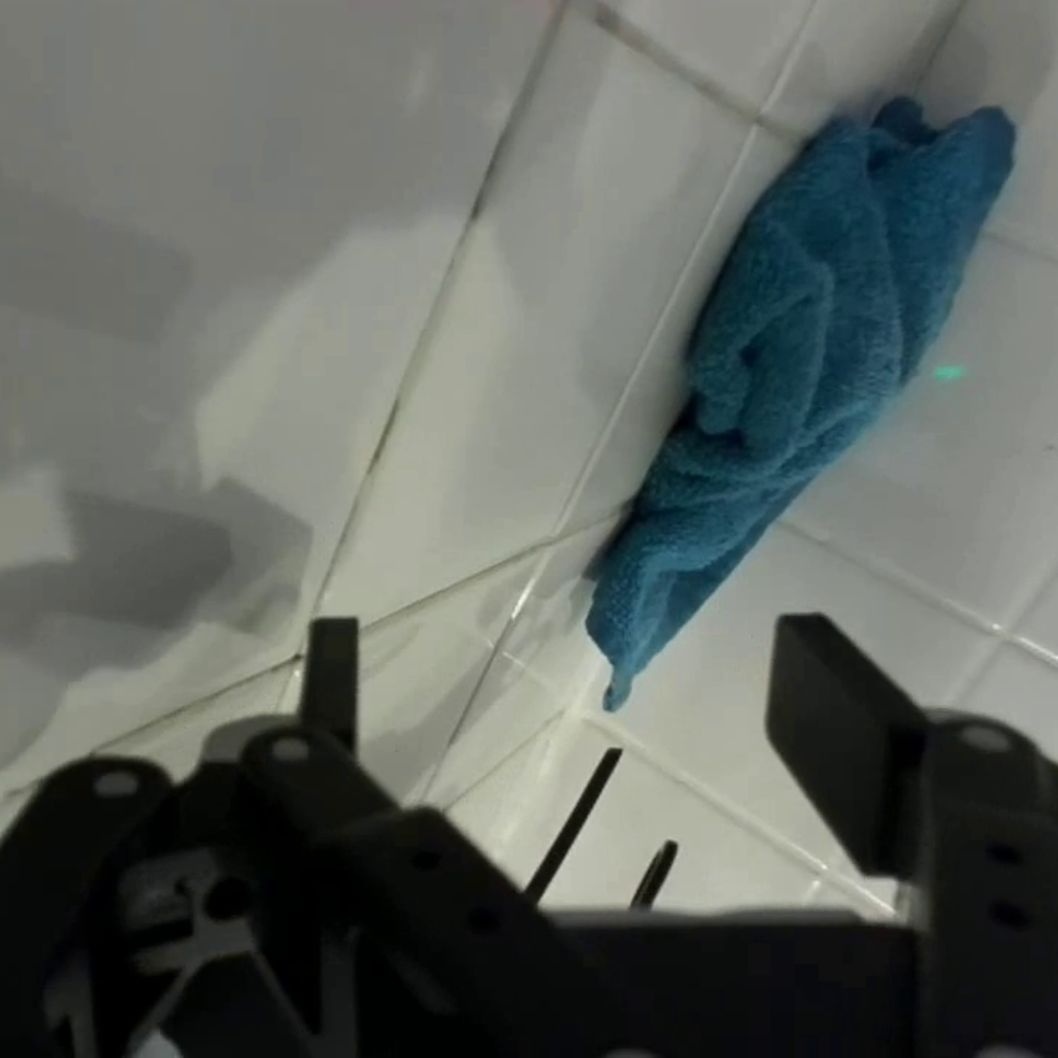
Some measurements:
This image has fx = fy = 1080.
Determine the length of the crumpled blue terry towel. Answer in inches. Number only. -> 7.4
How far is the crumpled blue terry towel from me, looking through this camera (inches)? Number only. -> 10.7
